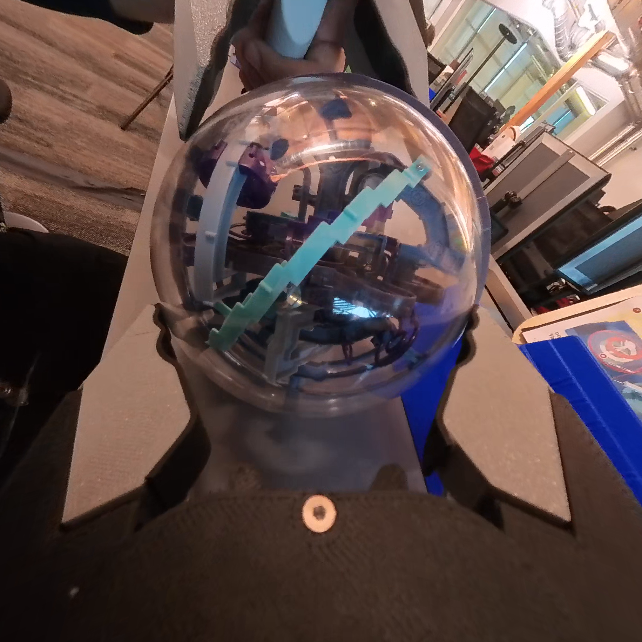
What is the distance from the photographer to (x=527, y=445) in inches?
2.61

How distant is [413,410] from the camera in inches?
9.62

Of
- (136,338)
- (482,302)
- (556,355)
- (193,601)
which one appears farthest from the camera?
(482,302)

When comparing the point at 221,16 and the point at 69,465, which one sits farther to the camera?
the point at 221,16

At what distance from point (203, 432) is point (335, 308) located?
5.7 cm

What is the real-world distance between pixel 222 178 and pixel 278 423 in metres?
0.14

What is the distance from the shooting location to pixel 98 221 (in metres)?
1.01

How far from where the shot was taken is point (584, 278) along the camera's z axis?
64.2cm

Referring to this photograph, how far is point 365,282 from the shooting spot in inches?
4.04

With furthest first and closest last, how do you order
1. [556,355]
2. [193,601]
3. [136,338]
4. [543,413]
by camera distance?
[556,355] → [136,338] → [543,413] → [193,601]

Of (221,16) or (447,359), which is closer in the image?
(221,16)

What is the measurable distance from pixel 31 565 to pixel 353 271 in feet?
0.33

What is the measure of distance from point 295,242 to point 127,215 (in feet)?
4.27

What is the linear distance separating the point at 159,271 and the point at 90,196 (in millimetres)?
1314

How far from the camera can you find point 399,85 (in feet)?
0.49

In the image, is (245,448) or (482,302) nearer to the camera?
(245,448)

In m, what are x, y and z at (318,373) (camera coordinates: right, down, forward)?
(-0.001, 0.020, 0.110)

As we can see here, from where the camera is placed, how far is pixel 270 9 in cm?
15.9

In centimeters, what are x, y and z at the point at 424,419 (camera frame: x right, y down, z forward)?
(8.4, 8.0, 23.3)

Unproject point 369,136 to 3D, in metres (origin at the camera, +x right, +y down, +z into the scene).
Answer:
(0.018, -0.068, 0.104)

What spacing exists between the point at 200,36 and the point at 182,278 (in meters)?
0.09

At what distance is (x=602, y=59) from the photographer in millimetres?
4682

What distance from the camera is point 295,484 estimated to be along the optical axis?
0.552 ft
